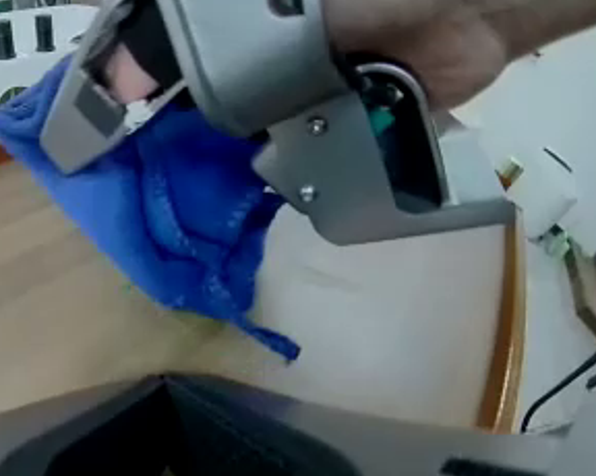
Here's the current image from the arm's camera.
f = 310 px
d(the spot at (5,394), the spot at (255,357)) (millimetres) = 98
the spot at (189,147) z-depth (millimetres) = 128
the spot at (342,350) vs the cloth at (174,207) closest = cloth at (174,207)
